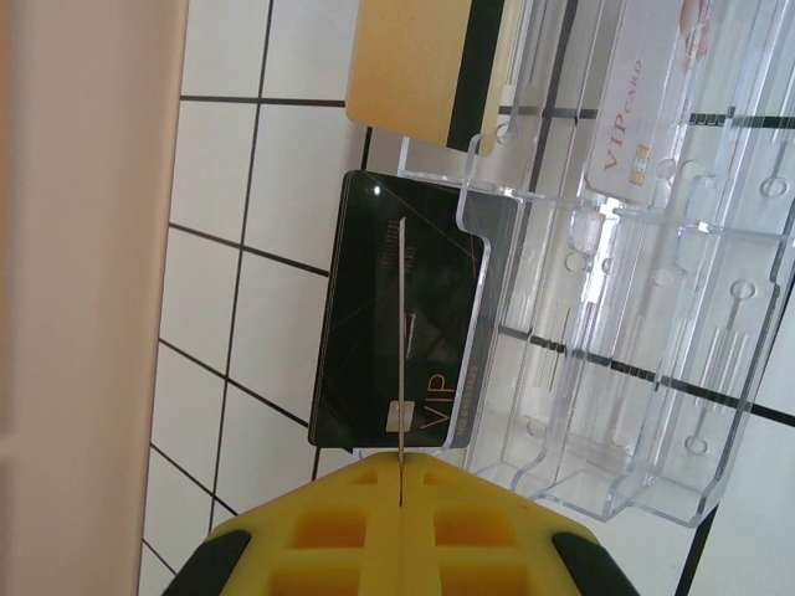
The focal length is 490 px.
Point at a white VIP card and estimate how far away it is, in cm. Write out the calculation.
Pixel: (663, 34)
Edges: (606, 86), (688, 105)
Size in the image = √((688 - 606)² + (105 - 86)²) = 84 px
Physical size ≈ 3.2 cm
Distance from the camera = focal length · physical size / size in the image = 490 · 3.2 / 84 = 18.7 cm
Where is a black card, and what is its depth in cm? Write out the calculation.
Pixel: (354, 402)
Edges: (325, 306), (468, 327)
Size in the image = √((468 - 325)² + (327 - 306)²) = 145 px
Physical size ≈ 4.4 cm
Distance from the camera = focal length · physical size / size in the image = 490 · 4.4 / 145 = 14.9 cm
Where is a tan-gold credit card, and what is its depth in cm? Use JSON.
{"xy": [429, 68], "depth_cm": 13.7}
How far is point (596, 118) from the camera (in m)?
0.203
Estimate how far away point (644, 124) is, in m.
0.193
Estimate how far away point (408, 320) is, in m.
0.148
